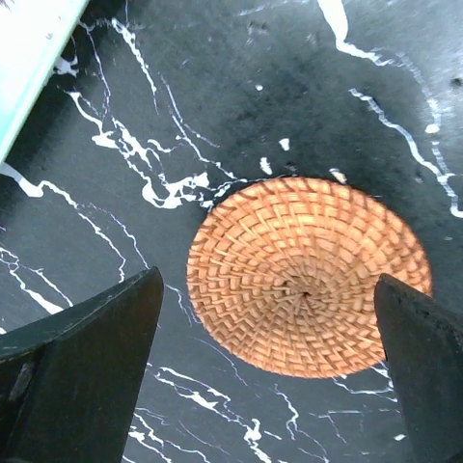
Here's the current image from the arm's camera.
Is the target, the green tray at <9, 86>, left or right of where the fingers are? -> Left
From the tips of the fingers, how far forward along the approach axis is the green tray at <9, 86>? In meters, please. -> 0.055 m
